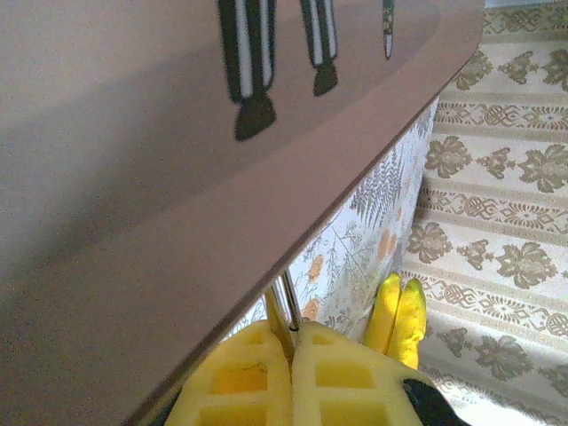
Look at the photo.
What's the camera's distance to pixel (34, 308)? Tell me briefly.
Along the camera's viewing axis, pixel (34, 308) is 39mm out.
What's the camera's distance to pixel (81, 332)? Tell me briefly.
Pixel (81, 332) is at a depth of 42mm.
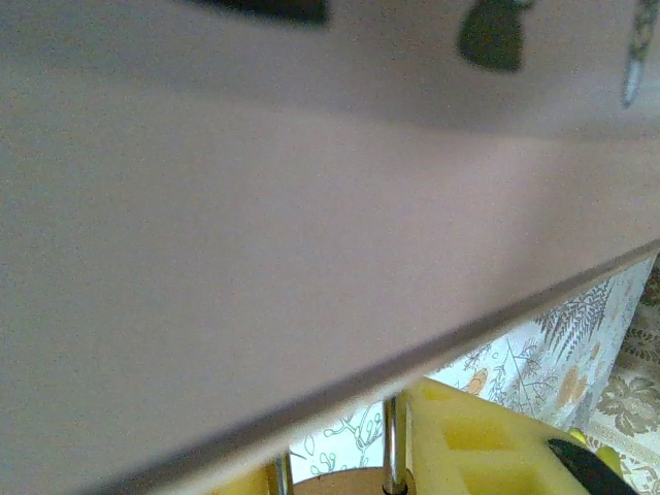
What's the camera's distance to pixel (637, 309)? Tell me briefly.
Along the camera's viewing axis, pixel (637, 309) is 486mm out.
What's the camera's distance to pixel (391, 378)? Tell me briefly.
Pixel (391, 378) is at a depth of 88mm.
